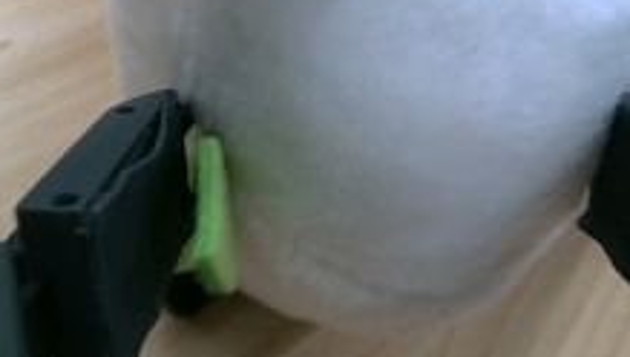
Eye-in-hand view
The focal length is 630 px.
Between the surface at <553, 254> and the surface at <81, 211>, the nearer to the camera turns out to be the surface at <81, 211>.
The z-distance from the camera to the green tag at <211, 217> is 88mm.
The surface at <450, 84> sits 99mm from the camera.
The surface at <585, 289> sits 194mm from the camera.
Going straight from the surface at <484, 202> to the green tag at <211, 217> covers 44mm.
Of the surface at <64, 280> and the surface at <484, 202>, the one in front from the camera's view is the surface at <64, 280>.
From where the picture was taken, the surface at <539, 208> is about 96mm away.
